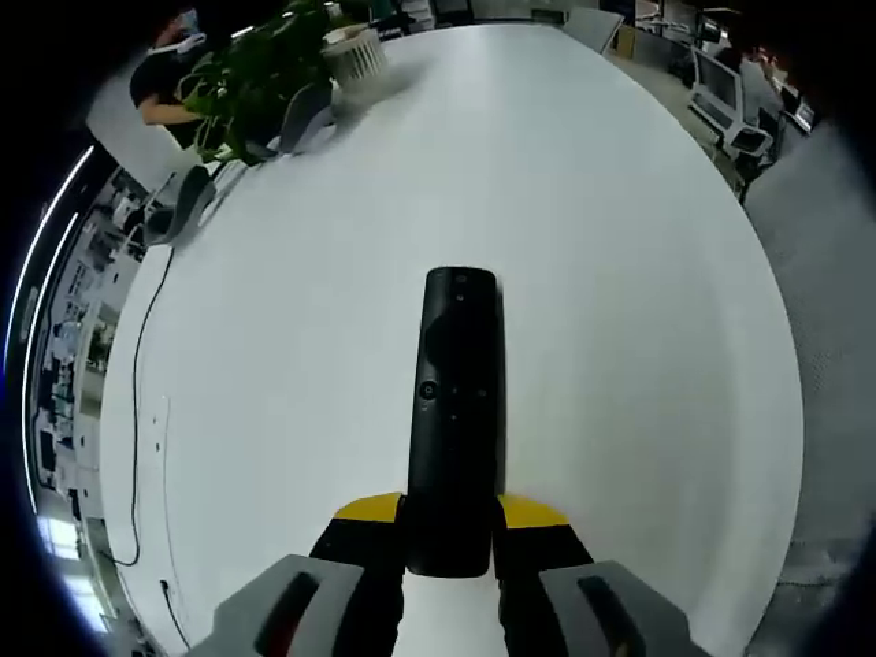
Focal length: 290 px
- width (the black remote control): 3.6 centimeters
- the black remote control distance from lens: 10.1 centimeters
